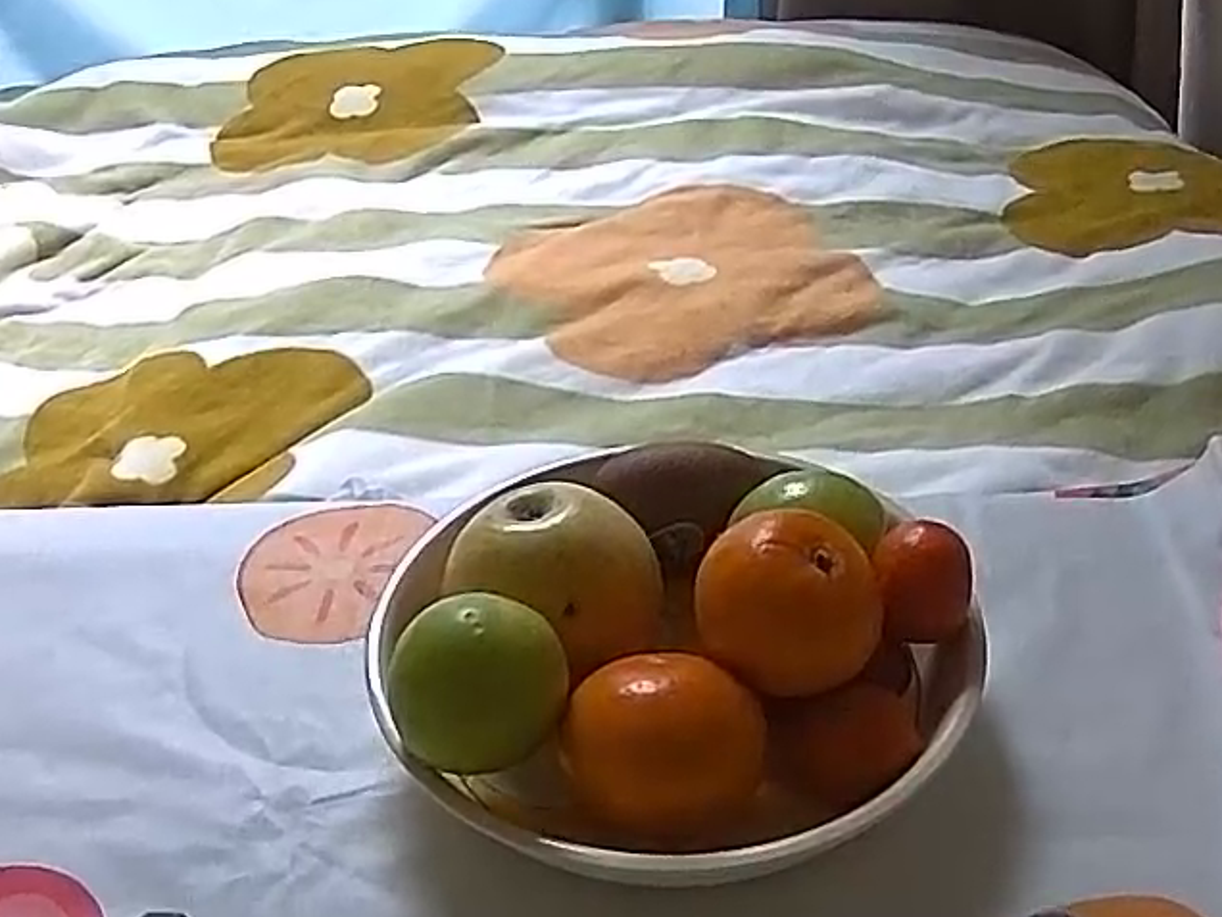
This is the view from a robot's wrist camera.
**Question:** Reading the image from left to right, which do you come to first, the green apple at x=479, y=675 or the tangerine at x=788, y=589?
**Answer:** The green apple.

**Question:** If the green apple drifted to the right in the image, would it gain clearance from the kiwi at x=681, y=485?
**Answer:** No.

